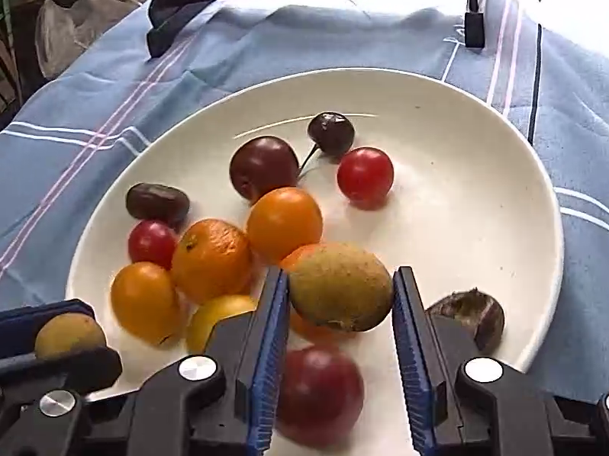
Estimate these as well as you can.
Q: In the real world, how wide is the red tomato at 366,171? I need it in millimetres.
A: 29
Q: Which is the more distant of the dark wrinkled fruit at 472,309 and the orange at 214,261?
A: orange
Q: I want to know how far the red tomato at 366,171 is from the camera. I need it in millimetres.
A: 246
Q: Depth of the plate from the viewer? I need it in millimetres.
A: 236
